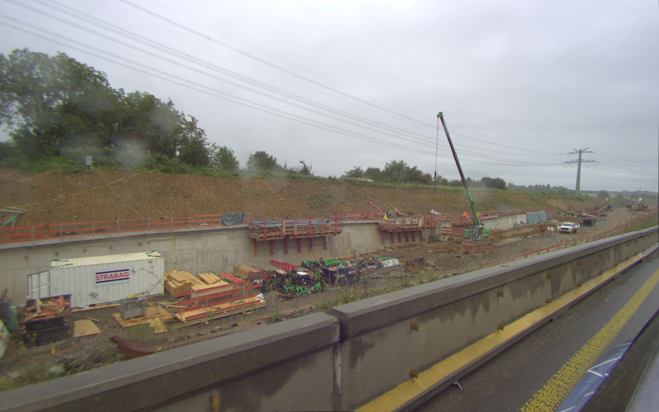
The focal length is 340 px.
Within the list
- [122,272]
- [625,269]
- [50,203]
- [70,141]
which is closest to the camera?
[625,269]

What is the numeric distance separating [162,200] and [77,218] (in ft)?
25.5

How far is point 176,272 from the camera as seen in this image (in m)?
25.5

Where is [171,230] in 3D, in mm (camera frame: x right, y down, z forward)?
(-13708, 2472, 30437)

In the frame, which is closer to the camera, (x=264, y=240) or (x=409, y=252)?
(x=264, y=240)

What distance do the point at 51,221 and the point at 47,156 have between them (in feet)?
50.9

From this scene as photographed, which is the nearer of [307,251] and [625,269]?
[625,269]

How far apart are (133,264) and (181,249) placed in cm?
906

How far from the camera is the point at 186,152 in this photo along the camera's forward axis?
58951 mm

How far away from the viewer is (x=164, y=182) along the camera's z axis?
39.0 meters

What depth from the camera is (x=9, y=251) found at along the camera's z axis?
79.4ft

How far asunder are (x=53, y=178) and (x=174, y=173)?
11.5 metres

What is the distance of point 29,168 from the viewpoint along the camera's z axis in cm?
3844

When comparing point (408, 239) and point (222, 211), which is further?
point (408, 239)

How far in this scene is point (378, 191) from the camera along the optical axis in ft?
202

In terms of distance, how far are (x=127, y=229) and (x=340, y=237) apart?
23.7m

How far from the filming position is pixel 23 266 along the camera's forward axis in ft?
80.7

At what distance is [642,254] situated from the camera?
9190mm

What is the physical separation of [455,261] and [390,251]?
9.00 meters

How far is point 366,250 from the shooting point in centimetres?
4575

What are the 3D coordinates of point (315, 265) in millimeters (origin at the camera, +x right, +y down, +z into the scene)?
(-917, 5748, 31893)

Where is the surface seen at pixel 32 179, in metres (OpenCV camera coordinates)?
(-27.68, -2.09, 32.19)

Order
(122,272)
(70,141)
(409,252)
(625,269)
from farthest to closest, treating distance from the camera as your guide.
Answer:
1. (70,141)
2. (409,252)
3. (122,272)
4. (625,269)
